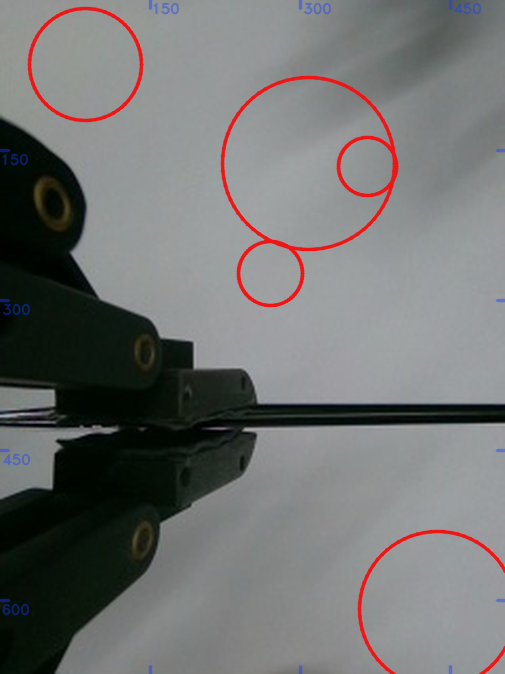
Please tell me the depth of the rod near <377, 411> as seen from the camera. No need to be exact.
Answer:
~10 centimetres.
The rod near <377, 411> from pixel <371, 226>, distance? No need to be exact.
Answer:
~16 centimetres.
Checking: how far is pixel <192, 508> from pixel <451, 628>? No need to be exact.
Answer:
~14 centimetres.
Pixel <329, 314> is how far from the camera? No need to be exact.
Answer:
~22 centimetres.
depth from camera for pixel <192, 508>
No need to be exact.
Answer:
~18 centimetres.
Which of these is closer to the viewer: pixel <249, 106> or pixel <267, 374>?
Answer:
Pixel <267, 374>.
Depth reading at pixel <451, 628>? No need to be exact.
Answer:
~20 centimetres.
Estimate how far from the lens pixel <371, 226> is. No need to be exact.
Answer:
~24 centimetres.
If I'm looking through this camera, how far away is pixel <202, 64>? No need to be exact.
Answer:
~23 centimetres.
